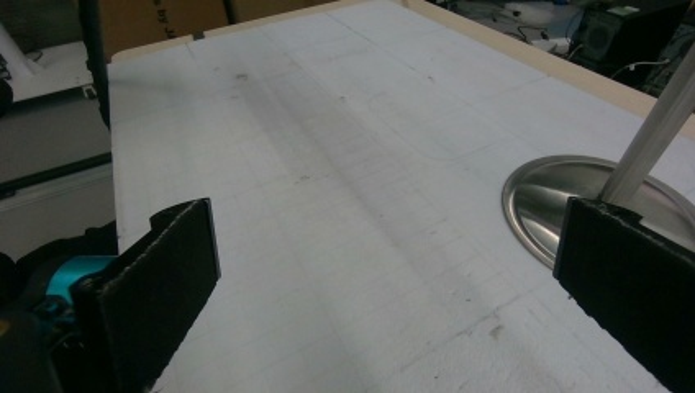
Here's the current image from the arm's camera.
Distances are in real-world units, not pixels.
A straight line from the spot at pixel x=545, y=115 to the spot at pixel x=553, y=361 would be 270 mm long.
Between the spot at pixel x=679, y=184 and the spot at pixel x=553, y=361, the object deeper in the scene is the spot at pixel x=679, y=184.
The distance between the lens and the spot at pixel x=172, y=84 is 484 mm.
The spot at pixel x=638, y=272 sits 68 mm from the camera.
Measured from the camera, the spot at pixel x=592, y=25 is 1397 mm away.
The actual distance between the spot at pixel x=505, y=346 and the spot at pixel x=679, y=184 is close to 228 mm.
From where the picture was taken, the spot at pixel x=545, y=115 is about 381 mm away.
